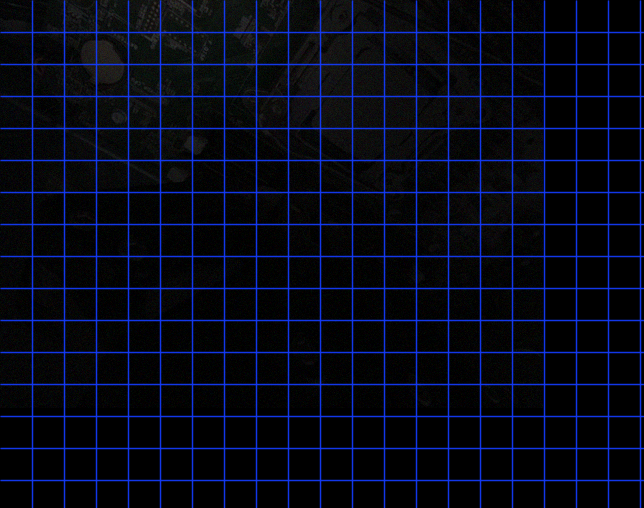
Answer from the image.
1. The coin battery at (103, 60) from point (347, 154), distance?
12.3 cm.
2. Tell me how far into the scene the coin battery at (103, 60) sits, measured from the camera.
15.2 cm.
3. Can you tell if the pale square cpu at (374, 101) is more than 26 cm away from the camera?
No.
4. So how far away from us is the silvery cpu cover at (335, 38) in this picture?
13.9 cm.
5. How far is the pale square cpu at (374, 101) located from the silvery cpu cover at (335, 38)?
3.2 cm.
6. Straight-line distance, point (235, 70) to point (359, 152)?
7.1 cm.
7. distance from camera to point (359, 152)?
16.6 cm.
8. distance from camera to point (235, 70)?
15.6 cm.
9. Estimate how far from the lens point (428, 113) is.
15.4 cm.
